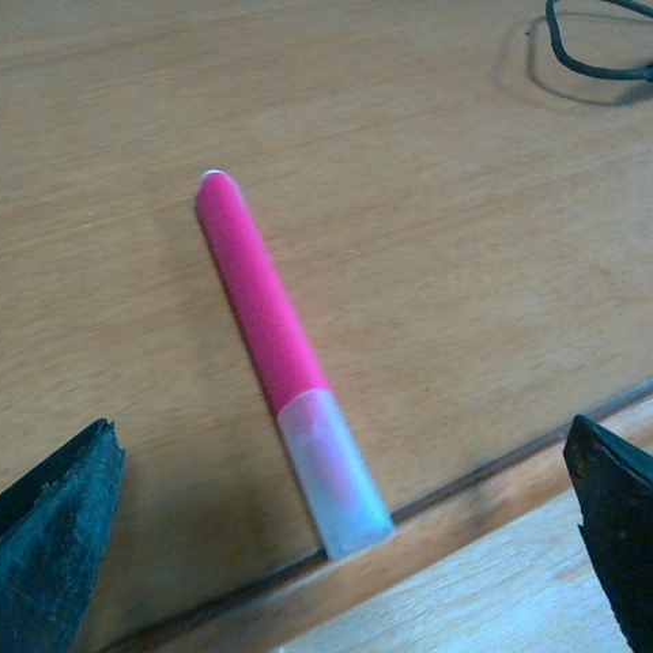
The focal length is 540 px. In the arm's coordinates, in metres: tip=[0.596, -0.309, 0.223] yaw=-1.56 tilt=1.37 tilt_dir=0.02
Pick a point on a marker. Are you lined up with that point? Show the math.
Marker: at (346, 546)
Spot straight below the gripper: (326, 512)
Error right in the picture: about 0.004 m
Error up in the picture: about -0.006 m
Picture right, in the arm's axes = (cos(yaw), sin(yaw)) = (cos(-1.56), sin(-1.56)) = (0.011, -1.000)
Picture up, in the arm's axes = (-sin(yaw), cos(yaw)) = (1.000, 0.011)
Move = error right * picture right + error up * picture up = 0.004 * (0.011, -1.000) + (-0.006) * (1.000, 0.011) = (-0.006, -0.004) m
New position = tip + move = (0.596, -0.309) + (-0.006, -0.004) = (0.590, -0.313) m
Distance to move = sqrt((-0.006)^2 + (-0.004)^2) = 0.007 m
Lined up (within 0.02 m)? 0.007 < 0.02, so yes
